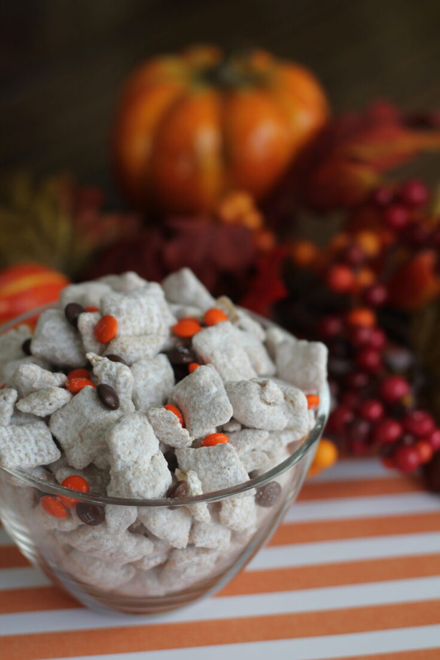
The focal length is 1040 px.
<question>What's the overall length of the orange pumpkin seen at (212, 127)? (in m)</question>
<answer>~0.110 meters.</answer>
